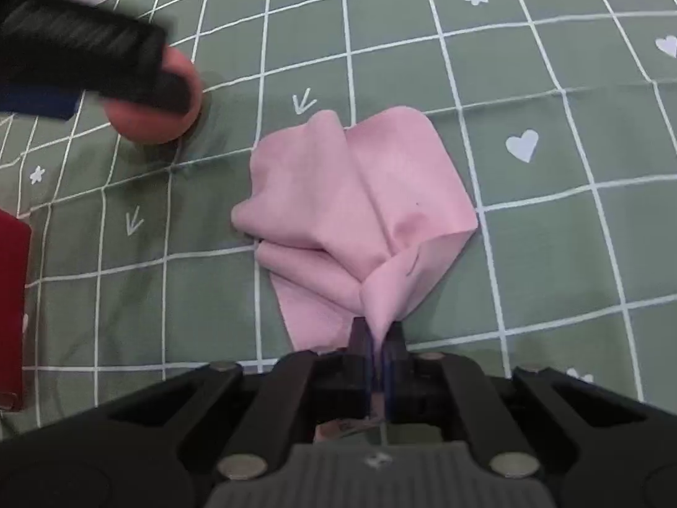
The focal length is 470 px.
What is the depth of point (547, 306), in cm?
16.6
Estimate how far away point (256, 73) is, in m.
0.237
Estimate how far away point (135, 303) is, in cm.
20.0
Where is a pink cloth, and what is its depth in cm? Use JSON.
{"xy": [360, 215], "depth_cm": 15.5}
